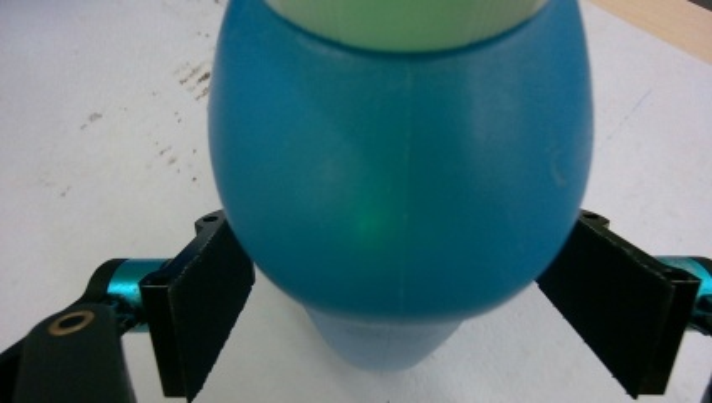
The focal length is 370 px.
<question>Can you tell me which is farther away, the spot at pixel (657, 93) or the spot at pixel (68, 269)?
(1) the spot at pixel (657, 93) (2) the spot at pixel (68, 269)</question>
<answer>(1)</answer>
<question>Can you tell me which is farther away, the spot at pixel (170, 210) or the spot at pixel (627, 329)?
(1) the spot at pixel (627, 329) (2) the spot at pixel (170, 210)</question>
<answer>(2)</answer>
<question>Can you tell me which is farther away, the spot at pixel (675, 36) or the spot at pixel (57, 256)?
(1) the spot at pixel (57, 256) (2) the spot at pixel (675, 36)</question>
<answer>(2)</answer>
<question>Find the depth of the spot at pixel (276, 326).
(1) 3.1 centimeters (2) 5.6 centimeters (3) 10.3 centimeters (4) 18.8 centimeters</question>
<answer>(4)</answer>
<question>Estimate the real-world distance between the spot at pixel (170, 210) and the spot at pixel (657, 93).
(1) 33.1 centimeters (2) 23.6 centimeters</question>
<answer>(1)</answer>
